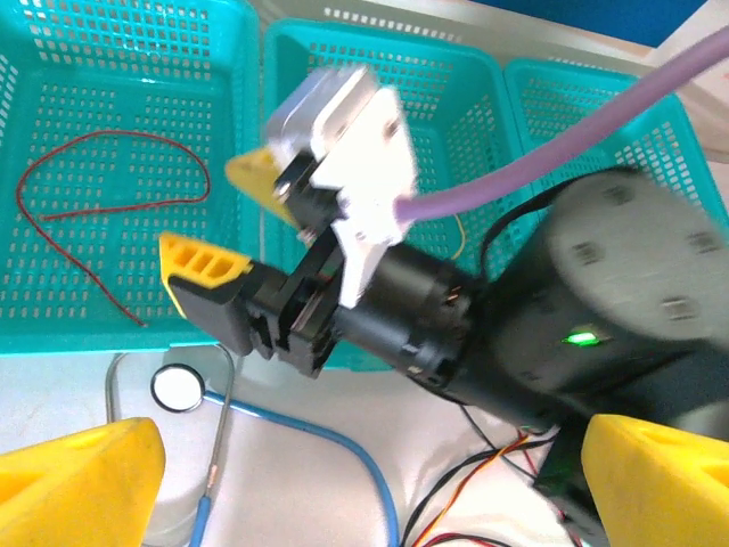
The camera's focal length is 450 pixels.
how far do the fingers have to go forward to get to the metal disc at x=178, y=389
About 0.231 metres.
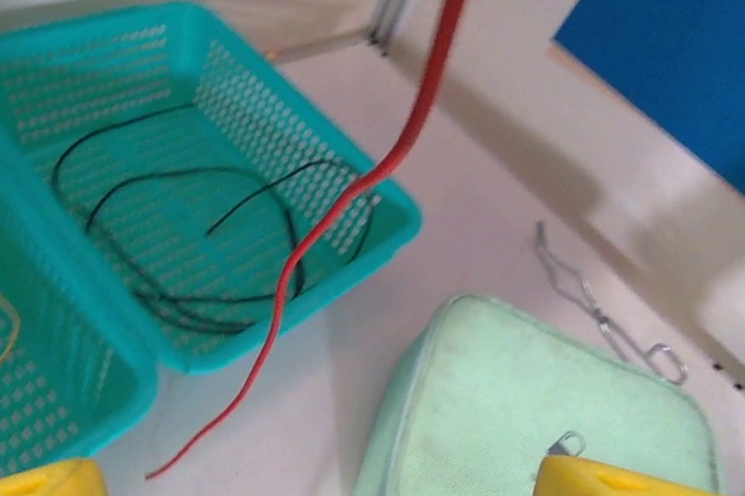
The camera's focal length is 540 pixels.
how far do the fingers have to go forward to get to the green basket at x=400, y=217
About 0.385 metres.
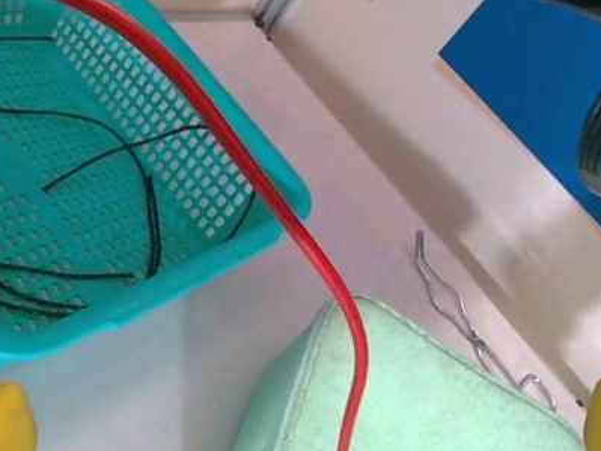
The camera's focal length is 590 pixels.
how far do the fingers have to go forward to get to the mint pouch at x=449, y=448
About 0.209 metres.
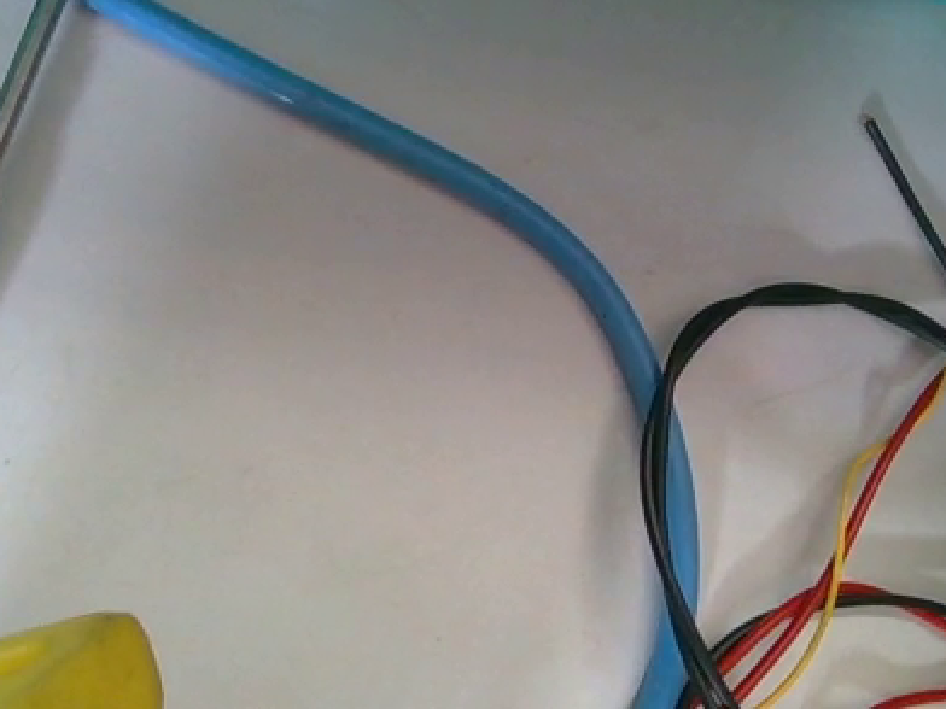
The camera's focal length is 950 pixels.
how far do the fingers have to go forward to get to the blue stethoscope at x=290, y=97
About 0.146 metres.
